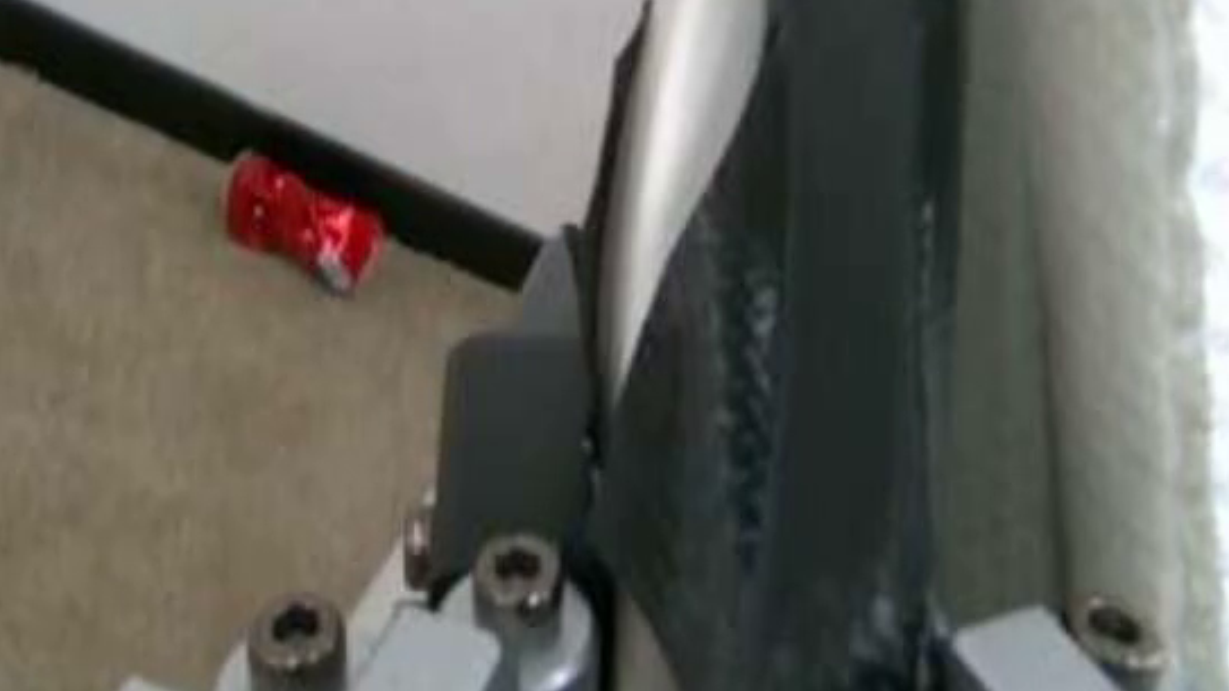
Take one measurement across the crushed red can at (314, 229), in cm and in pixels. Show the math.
Real size ≈ 13.2 cm
Endpoints: (226, 188), (374, 258)
Size in pixels = √((374 - 226)² + (258 - 188)²) = 164 px
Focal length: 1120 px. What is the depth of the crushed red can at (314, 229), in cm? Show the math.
Depth = focal length × real size / size in pixels = 1120 × 13.2 / 164 = 90.1 cm
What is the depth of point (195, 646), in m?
0.730
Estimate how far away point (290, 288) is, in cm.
95.1
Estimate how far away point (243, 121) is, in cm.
99.2
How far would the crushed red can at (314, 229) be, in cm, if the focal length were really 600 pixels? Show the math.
Depth = focal length × real size / size in pixels = 600 × 13.2 / 164 = 48.3 cm
